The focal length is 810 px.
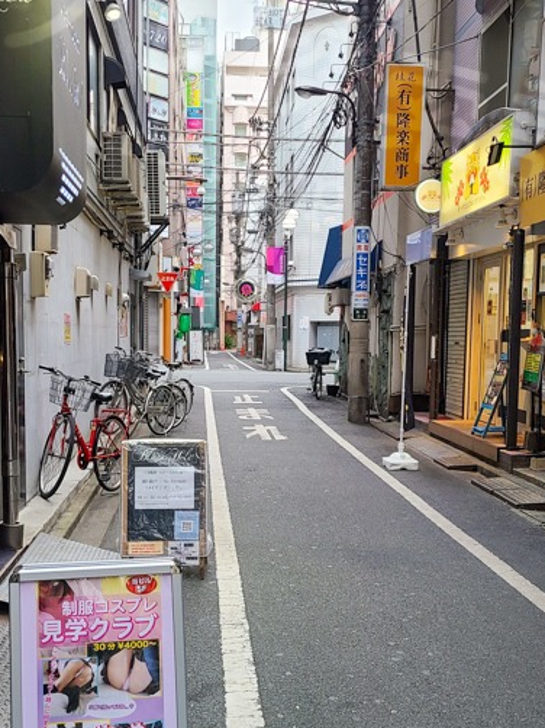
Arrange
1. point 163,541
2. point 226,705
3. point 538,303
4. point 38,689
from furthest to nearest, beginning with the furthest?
point 538,303
point 163,541
point 226,705
point 38,689

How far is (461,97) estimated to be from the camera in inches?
652

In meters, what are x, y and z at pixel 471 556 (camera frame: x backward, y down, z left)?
(-7.23, 1.72, -1.78)

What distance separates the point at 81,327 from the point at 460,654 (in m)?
8.91

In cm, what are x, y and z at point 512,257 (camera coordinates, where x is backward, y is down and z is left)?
(-1154, -146, -331)

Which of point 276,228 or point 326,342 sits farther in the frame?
point 276,228

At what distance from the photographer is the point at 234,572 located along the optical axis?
21.6 ft

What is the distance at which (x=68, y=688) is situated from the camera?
8.76 feet

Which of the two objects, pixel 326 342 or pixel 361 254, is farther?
pixel 326 342

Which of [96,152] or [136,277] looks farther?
[136,277]

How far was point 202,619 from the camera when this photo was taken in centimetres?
547

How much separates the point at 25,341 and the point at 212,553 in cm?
277

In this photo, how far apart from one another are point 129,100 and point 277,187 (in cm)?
3203

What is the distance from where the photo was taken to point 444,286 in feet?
51.7

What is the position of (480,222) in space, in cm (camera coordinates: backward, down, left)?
(-1388, -233, -345)

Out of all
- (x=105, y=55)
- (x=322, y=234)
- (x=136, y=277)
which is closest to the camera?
(x=105, y=55)

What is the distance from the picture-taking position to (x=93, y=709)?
2690 mm

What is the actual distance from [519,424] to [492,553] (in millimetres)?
6082

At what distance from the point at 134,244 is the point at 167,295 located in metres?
17.7

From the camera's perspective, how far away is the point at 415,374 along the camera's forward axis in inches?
734

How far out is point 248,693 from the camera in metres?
4.36

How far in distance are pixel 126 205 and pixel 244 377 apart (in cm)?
1709

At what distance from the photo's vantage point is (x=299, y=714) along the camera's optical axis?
413 centimetres
